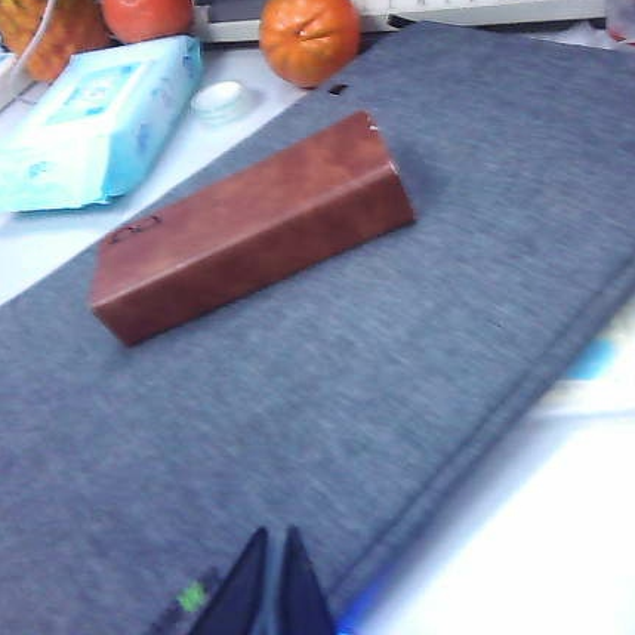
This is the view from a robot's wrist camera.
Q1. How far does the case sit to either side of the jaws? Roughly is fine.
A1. left by 36 mm

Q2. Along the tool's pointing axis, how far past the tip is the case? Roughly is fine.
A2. 223 mm

